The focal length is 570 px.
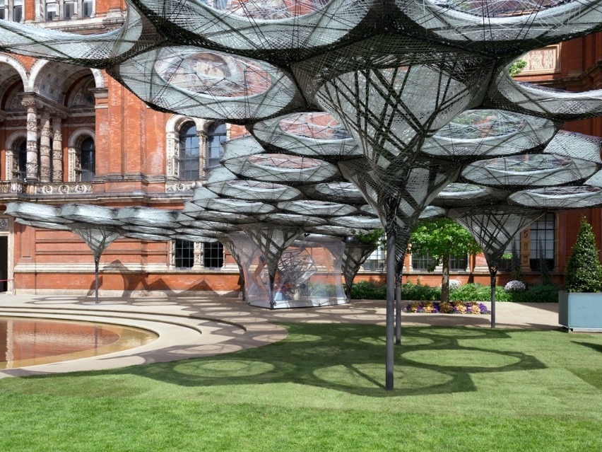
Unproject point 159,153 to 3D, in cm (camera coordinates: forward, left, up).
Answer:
(3532, 880, 448)

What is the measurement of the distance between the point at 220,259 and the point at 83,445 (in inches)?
1157

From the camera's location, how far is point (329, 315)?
21227 millimetres

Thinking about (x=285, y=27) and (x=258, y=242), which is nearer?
(x=285, y=27)

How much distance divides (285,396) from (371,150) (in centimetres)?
409

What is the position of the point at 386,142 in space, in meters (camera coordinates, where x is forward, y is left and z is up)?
(9.35, -1.40, 1.38)

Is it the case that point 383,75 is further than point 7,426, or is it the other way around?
point 383,75

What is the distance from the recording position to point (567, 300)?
1627 centimetres

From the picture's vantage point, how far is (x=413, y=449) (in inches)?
244

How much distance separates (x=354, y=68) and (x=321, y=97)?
1.21 m

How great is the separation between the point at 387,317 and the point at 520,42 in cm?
438

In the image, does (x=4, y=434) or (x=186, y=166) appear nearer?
(x=4, y=434)

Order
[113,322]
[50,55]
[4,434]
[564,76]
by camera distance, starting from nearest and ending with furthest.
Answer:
[4,434] < [50,55] < [113,322] < [564,76]

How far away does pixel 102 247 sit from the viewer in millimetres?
28310

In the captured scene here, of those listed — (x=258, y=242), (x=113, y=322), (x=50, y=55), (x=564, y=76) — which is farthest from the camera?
(x=564, y=76)

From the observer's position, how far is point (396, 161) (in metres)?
9.12

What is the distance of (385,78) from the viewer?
8795mm

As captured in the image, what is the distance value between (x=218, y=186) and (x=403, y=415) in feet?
38.9

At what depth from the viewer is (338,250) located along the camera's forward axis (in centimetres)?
2774

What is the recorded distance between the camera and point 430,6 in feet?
21.9

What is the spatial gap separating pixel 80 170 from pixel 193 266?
11928mm

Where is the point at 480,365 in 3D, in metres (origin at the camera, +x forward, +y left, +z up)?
(11.04, -3.51, -2.72)

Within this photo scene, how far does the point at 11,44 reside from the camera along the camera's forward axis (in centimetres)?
767
